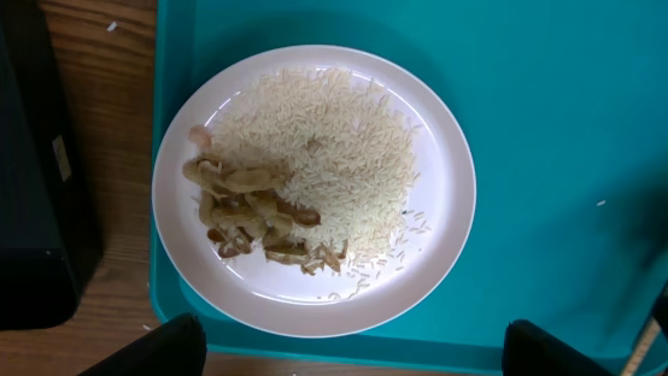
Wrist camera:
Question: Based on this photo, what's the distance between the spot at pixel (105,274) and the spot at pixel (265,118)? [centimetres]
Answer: Estimated: 15.6 centimetres.

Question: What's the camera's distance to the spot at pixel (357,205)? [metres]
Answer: About 0.238 metres.

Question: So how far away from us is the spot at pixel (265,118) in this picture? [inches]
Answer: It's roughly 8.5 inches from the lens.

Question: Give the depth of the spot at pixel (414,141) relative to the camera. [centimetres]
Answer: That's 22.9 centimetres.

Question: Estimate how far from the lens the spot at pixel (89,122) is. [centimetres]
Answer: Maybe 22.6 centimetres.

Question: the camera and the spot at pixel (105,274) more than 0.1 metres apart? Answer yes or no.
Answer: Yes.

